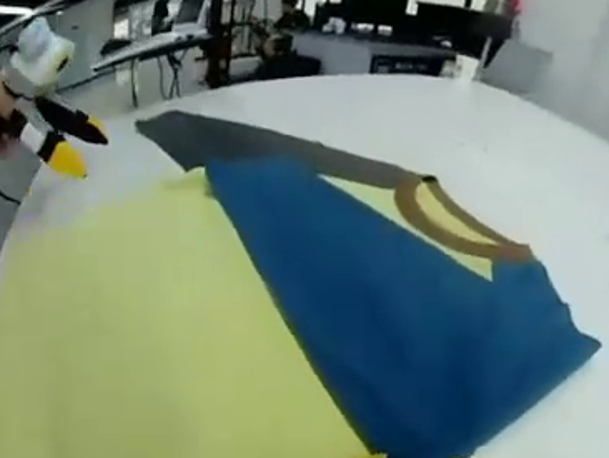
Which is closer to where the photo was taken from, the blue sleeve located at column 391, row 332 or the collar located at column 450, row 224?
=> The blue sleeve
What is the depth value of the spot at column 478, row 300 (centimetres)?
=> 19.9 cm
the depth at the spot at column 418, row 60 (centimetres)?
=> 214.9 cm
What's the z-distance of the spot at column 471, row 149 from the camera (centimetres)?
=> 43.2 cm
